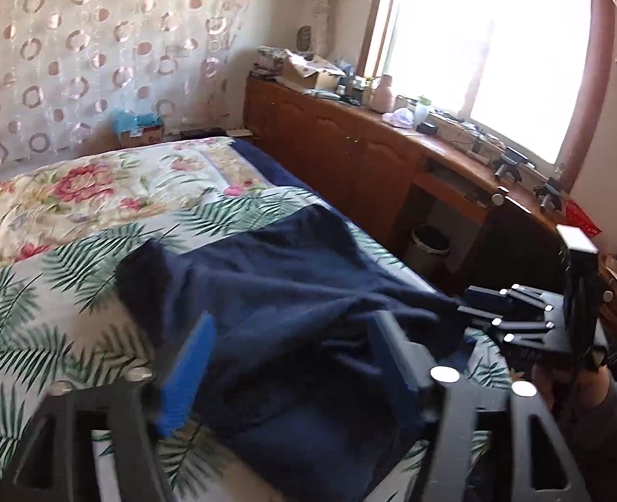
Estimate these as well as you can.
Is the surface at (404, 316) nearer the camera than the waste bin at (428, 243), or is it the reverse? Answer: The surface at (404, 316)
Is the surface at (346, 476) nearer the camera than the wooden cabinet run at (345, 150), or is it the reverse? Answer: The surface at (346, 476)
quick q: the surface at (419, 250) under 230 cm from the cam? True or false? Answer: True
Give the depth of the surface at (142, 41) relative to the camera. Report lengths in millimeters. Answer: 1220 mm
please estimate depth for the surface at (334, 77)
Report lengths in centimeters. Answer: 157.6 cm
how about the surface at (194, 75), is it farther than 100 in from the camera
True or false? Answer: False
